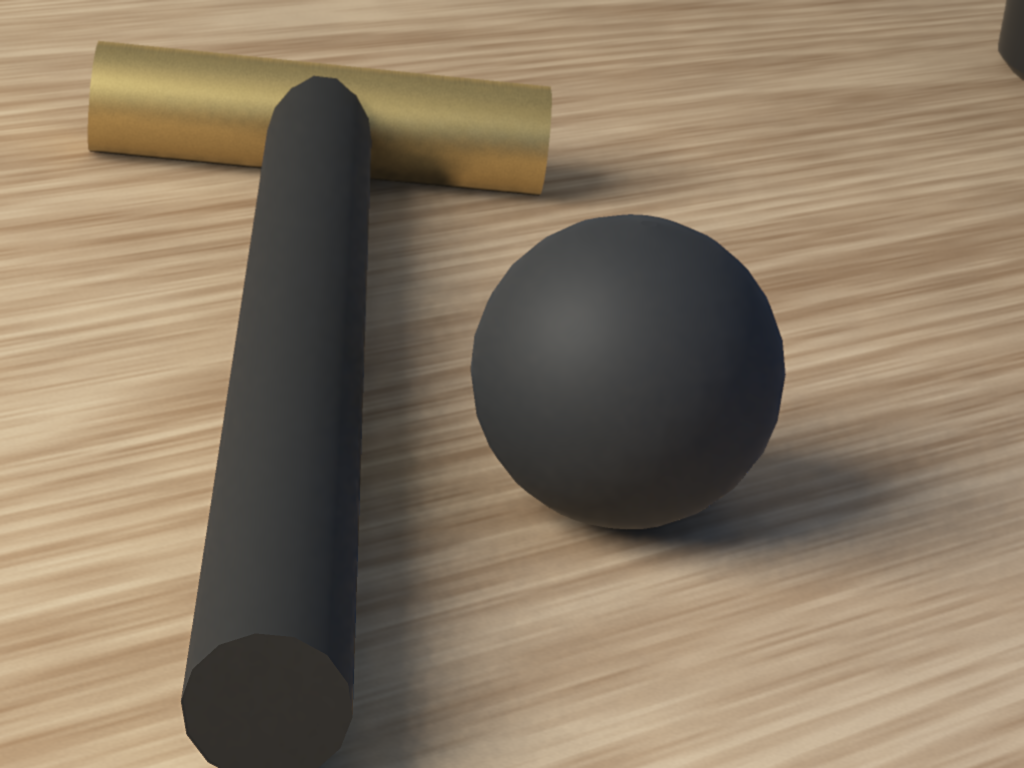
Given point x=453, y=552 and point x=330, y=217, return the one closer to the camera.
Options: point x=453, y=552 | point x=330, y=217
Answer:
point x=453, y=552
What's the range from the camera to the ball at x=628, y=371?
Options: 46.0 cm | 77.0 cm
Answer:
46.0 cm
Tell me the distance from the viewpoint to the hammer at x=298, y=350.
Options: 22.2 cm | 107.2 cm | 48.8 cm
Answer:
48.8 cm
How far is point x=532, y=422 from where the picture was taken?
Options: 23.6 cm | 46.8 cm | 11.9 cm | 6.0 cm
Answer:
46.8 cm
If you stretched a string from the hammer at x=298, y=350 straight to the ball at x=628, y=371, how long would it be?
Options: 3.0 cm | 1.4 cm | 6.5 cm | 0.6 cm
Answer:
6.5 cm
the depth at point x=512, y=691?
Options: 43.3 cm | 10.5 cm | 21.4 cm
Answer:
43.3 cm
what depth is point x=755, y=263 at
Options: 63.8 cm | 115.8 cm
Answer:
63.8 cm
